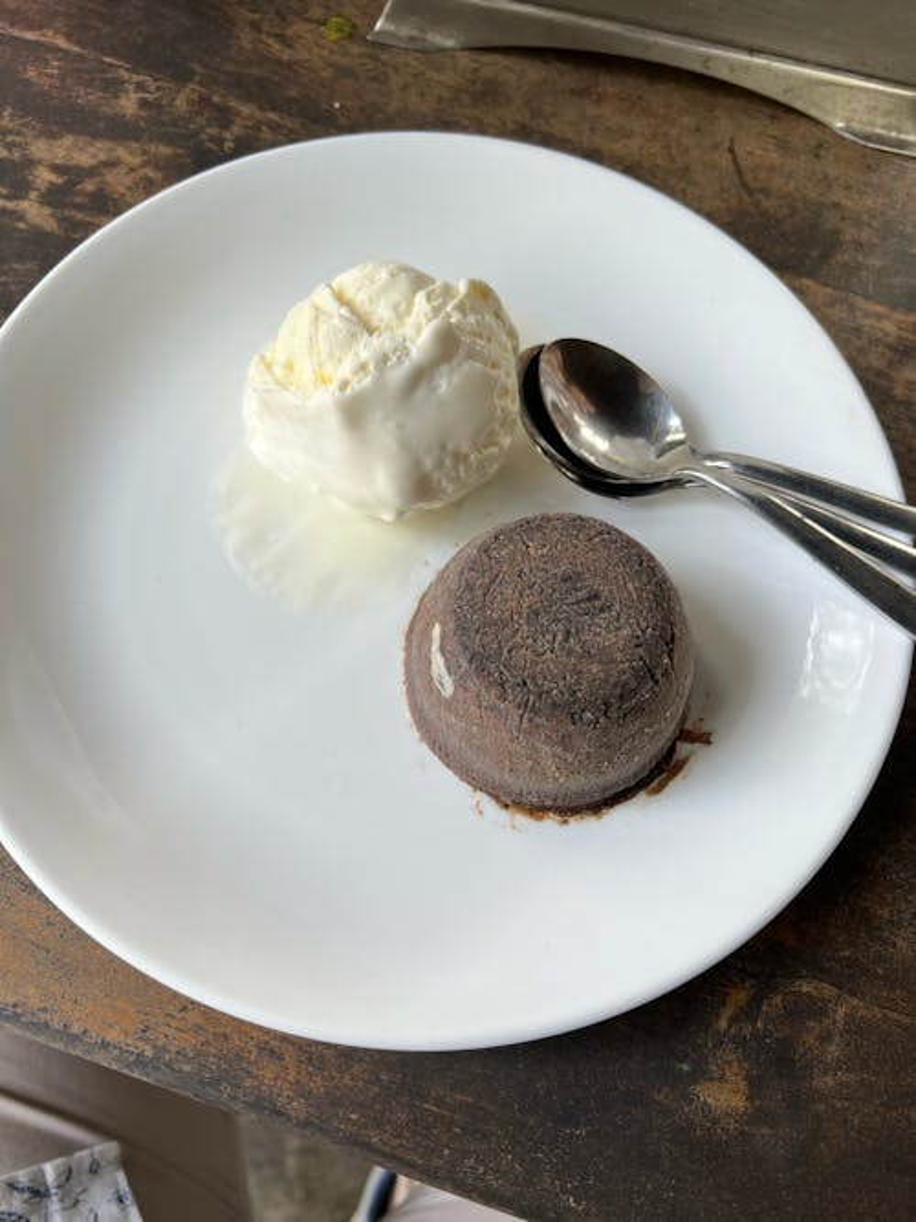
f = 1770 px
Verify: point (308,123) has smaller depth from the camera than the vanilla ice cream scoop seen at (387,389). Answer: No.
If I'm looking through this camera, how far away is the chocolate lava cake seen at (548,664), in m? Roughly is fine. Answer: Approx. 0.42 m.
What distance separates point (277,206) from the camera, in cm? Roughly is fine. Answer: Approx. 51 cm.
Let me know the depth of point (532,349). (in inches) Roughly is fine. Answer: Approx. 19 in.
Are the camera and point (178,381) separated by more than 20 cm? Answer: Yes.
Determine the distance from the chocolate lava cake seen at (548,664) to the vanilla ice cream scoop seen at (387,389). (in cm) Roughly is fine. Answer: Approx. 8 cm.
